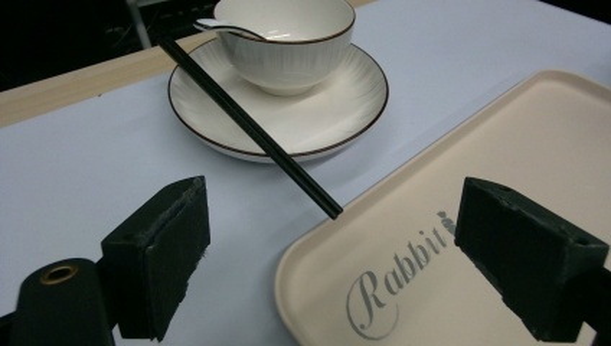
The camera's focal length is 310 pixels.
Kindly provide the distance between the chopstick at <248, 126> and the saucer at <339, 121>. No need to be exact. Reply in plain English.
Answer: 85 mm or so.
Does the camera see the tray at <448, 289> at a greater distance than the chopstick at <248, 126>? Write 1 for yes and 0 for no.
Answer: 0
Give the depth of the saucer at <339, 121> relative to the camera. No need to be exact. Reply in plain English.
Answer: Approximately 266 mm.
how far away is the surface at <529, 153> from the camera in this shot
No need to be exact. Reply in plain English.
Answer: Close to 262 mm.
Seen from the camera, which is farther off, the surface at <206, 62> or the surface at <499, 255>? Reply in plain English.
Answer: Probably the surface at <206, 62>.
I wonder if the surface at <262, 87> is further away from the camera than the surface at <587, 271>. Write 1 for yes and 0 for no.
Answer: 1
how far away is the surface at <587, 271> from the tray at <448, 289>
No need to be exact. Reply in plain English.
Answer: I get 135 mm.
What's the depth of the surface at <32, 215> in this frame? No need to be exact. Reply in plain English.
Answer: I'd estimate 207 mm.
